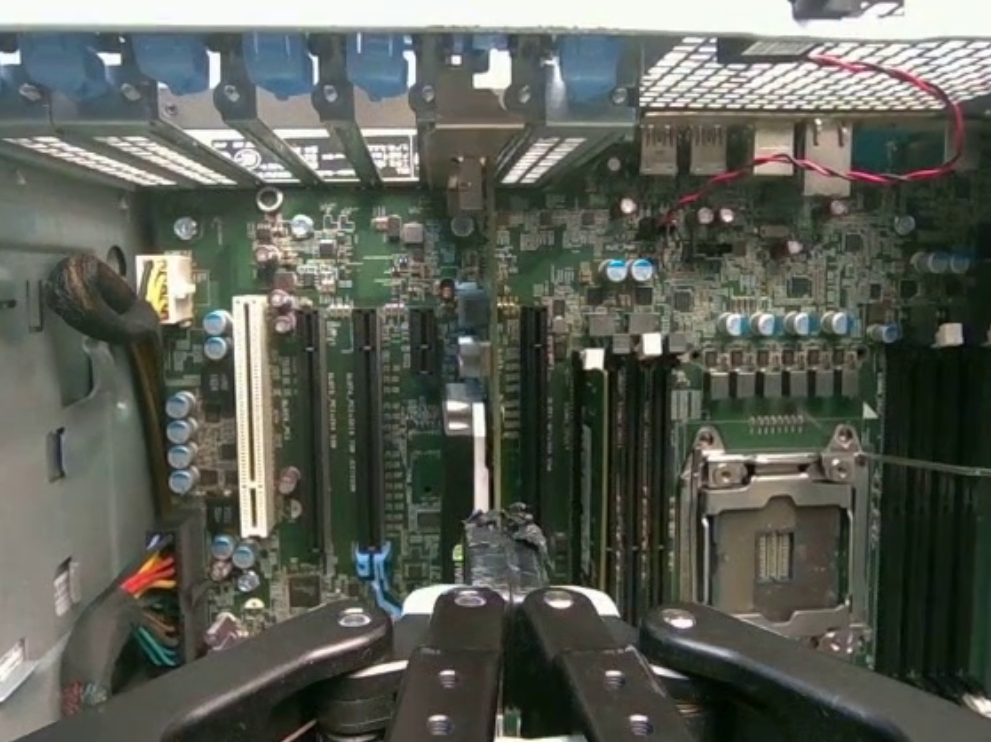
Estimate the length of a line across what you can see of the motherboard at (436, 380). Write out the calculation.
True span ≈ 27.4 cm
Edges: (168, 371), (886, 396)
Span in pixels = √((886 − 168)² + (396 − 371)²) = 718 px
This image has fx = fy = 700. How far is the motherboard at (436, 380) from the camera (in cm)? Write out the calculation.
Distance from the camera = focal length × true span ÷ span in pixels = 700 × 27.4 ÷ 718 = 26.7 cm
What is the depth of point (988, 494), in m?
0.276
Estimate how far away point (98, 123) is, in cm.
14.5
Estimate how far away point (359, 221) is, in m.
0.256
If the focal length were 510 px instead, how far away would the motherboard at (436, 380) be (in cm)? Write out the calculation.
Distance from the camera = focal length × true span ÷ span in pixels = 510 × 27.4 ÷ 718 = 19.5 cm
